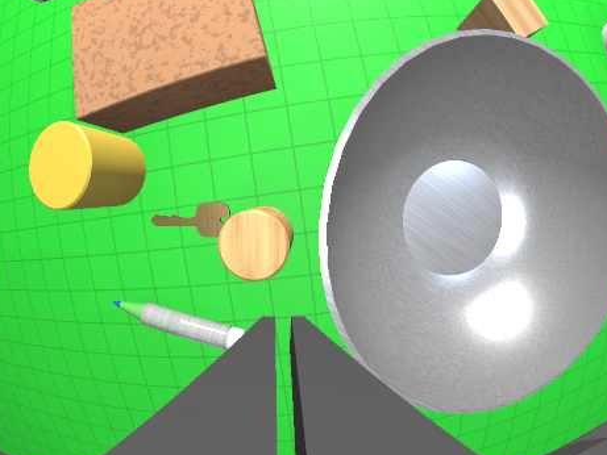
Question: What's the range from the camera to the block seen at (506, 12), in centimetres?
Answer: I'd estimate 14.8 centimetres.

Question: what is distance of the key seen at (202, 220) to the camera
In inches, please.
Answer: That's 8.4 inches.

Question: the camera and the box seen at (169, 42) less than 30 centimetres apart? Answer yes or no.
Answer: Yes.

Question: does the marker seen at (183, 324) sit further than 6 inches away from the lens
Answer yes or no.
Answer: Yes.

